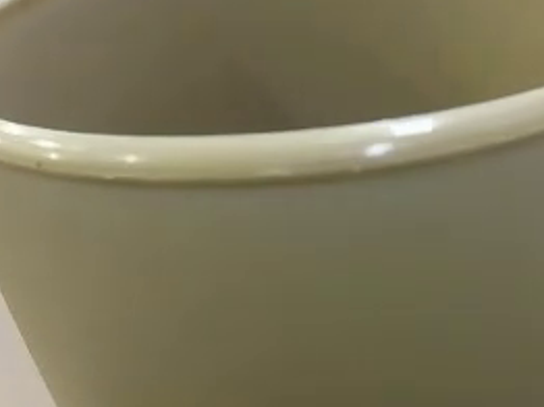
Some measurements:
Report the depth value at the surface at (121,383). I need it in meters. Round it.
approx. 0.07 meters
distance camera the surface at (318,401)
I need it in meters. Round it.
approx. 0.06 meters
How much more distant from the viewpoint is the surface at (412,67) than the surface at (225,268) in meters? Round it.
approx. 0.06 meters
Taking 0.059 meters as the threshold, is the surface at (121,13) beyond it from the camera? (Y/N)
Y
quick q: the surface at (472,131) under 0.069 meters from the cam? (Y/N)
Y
